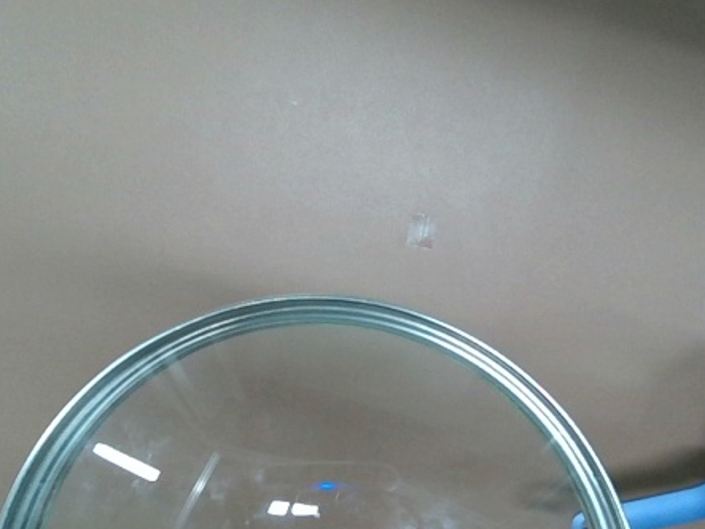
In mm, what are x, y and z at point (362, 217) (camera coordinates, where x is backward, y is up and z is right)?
(-561, 41, 9)

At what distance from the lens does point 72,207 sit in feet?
1.818

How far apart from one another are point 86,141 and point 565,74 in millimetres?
424

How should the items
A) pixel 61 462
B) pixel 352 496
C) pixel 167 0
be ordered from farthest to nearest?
pixel 167 0, pixel 352 496, pixel 61 462

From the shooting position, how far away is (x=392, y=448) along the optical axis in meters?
0.473

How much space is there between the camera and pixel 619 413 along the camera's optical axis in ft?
1.902

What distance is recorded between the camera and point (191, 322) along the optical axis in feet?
0.575

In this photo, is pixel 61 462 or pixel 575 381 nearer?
pixel 61 462

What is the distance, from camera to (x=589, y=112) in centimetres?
55.7

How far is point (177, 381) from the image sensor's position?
0.477 m

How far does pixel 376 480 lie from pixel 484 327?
0.609 ft

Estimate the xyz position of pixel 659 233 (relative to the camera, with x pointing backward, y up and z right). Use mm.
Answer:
(-568, 28, 281)

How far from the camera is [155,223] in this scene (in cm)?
55.7

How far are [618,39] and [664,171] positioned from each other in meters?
0.123

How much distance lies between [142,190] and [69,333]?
0.490 ft

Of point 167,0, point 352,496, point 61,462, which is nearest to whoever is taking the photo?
point 61,462

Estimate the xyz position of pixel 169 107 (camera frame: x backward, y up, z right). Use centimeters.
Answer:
(-54.9, 13.6, -16.0)

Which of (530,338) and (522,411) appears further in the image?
(530,338)

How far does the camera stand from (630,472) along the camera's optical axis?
0.585 m

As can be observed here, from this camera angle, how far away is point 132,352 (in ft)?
0.565

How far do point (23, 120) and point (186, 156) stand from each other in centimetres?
14.6

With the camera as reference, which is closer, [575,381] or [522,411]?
[522,411]

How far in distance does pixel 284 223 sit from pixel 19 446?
1.082ft
